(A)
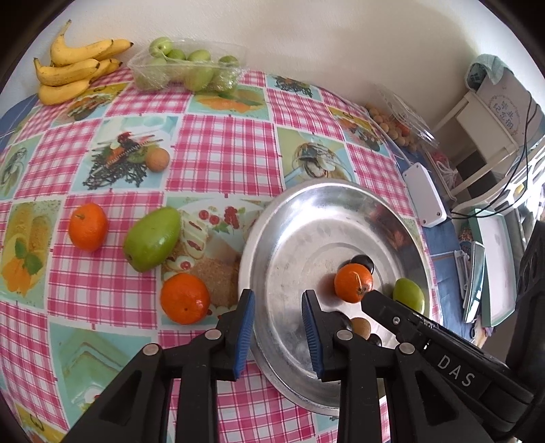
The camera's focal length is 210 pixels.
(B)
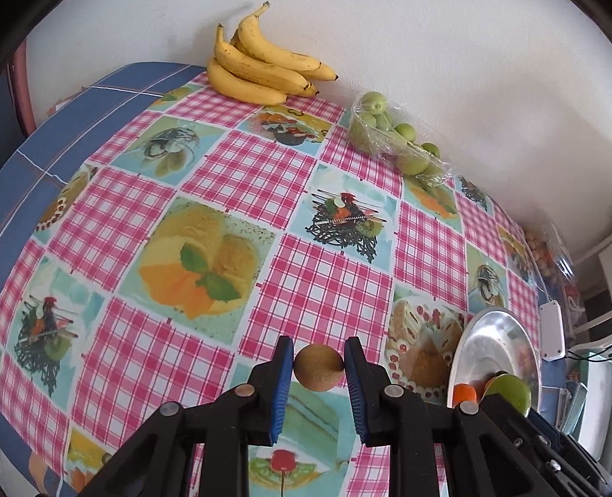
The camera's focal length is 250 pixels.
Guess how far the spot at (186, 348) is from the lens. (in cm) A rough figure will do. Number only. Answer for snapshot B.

17

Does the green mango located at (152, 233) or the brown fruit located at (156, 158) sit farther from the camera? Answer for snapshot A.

brown fruit

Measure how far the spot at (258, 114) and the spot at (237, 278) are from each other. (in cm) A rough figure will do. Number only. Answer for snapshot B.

27

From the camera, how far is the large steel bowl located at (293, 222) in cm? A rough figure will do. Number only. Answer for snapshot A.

20

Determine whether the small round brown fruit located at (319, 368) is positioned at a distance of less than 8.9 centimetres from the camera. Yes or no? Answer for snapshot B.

no

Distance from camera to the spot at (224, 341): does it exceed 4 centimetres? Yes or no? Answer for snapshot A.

yes

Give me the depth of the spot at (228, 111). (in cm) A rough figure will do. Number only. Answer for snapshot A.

24

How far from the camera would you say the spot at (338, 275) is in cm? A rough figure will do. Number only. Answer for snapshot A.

19

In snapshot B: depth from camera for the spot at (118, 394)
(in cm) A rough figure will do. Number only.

13

